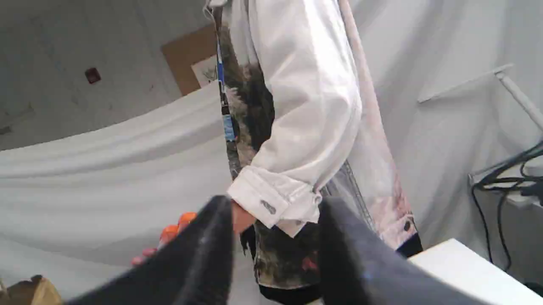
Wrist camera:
The surface at <77, 209> vs the surface at <197, 289>, which is nearer the lens? Return JSON. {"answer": "surface at <197, 289>"}
Along the viewing direction, how far away is the surface at <471, 186> (m)? Return JSON. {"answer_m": 1.45}
Which of these is closer to the viewer: the surface at <516, 218> or the surface at <76, 68>? Return JSON. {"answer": "surface at <516, 218>"}
camera distance: the surface at <323, 223> less than the surface at <128, 15>? Return JSON. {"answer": true}
